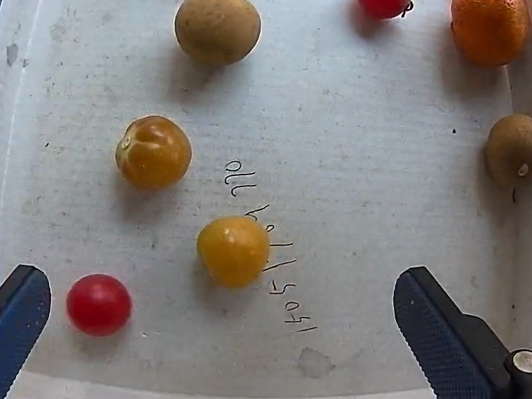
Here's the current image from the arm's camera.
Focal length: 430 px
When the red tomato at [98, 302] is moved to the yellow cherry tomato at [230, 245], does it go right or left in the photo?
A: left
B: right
B
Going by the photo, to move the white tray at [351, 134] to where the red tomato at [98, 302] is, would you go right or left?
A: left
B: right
A
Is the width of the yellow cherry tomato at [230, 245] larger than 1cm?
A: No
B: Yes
B
